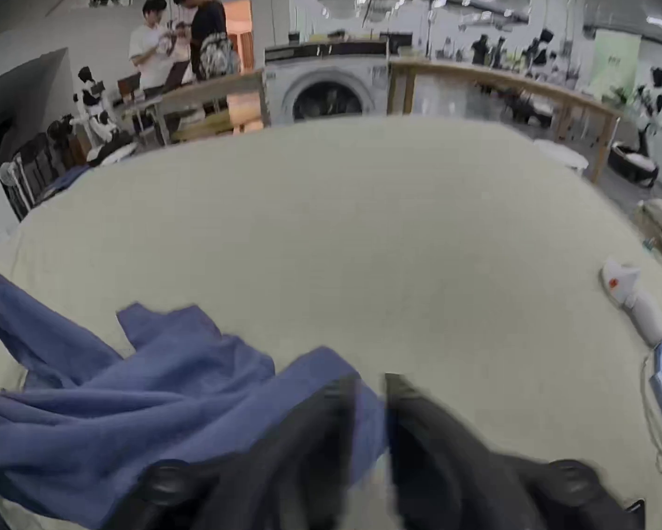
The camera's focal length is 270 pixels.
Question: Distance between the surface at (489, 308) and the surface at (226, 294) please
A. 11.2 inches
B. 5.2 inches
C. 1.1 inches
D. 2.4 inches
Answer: A.

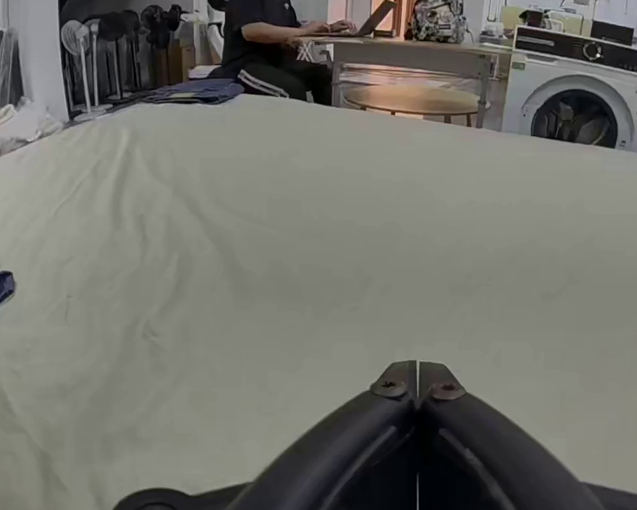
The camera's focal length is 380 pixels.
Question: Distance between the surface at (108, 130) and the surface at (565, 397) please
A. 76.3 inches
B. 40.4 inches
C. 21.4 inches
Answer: B.

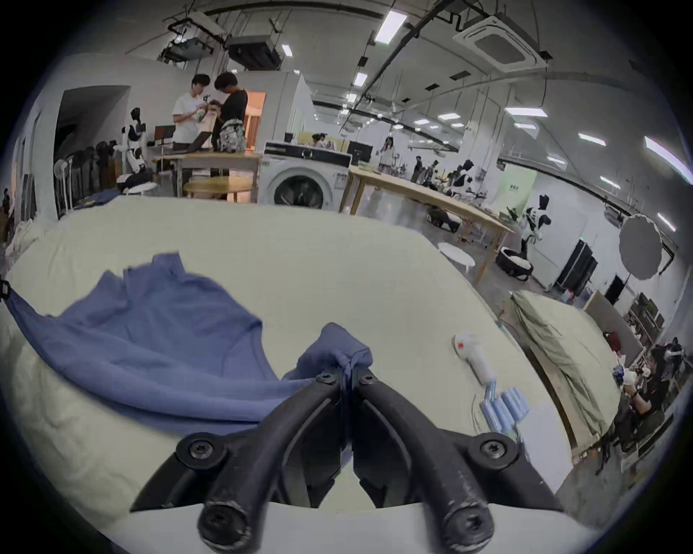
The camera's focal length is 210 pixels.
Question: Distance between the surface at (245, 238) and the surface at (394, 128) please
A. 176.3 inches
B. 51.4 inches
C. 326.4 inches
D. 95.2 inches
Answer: C.

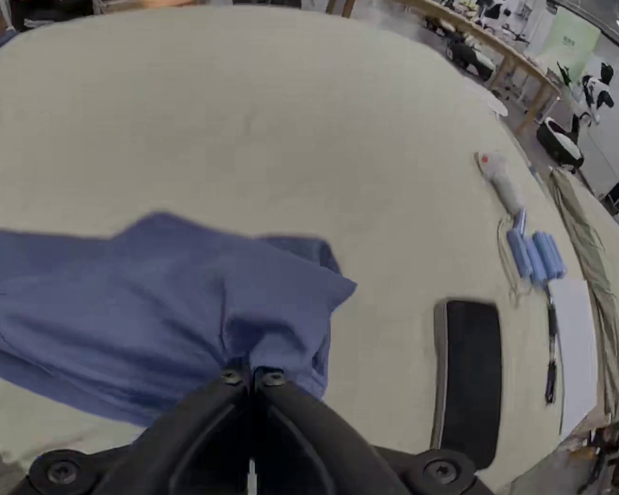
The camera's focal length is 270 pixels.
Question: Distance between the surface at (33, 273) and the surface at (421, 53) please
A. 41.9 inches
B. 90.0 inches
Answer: A.

